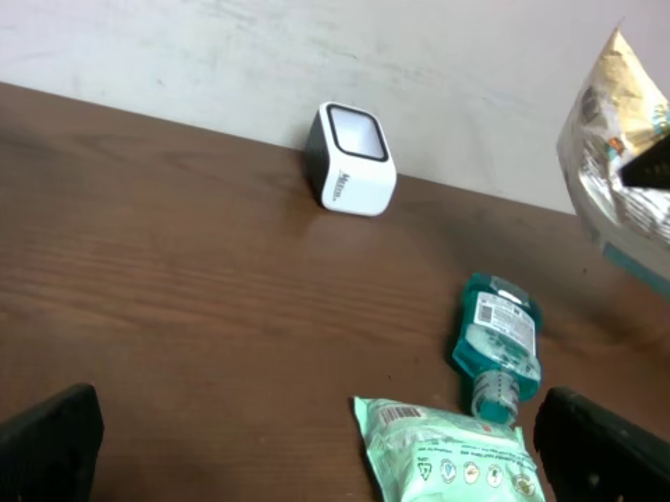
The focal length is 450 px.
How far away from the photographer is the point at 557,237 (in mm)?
728

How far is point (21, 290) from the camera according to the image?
0.28 metres

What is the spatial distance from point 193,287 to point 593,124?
1.071 ft

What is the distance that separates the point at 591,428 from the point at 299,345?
26.9 centimetres

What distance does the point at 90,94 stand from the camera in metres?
0.51

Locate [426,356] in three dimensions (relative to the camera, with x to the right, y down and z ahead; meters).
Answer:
(0.075, 0.088, 0.381)

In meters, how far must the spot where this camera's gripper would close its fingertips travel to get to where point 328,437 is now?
0.20

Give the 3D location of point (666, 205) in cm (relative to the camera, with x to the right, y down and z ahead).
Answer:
(22.7, -3.1, 31.8)

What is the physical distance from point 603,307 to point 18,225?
640 millimetres

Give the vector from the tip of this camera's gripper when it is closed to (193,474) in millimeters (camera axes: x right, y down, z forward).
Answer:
(-69, 83, 137)

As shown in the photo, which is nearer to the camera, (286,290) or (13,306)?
(13,306)

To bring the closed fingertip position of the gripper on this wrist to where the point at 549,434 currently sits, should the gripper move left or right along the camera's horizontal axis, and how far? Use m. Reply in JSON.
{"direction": "right", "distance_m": 0.048}

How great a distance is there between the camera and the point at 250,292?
0.36m

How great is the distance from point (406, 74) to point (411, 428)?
19.00 inches

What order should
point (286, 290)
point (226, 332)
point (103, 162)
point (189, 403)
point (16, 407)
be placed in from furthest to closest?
point (103, 162)
point (286, 290)
point (226, 332)
point (189, 403)
point (16, 407)

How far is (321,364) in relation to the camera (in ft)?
1.08

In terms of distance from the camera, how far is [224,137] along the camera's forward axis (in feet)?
1.86

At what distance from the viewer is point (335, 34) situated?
21.57 inches

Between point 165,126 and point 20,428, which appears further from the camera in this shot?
point 165,126

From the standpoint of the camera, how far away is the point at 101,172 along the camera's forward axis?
412mm

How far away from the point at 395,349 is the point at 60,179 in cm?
32.1

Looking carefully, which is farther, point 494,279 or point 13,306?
point 494,279

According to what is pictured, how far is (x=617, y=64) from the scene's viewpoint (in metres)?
0.34

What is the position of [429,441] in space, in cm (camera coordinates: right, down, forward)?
(5.4, 11.1, 26.5)

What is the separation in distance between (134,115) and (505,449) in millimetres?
511

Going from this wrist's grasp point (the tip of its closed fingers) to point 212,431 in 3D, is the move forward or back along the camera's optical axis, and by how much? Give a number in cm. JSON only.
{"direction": "forward", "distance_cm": 15.9}

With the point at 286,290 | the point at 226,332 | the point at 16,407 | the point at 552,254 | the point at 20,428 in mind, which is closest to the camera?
the point at 20,428
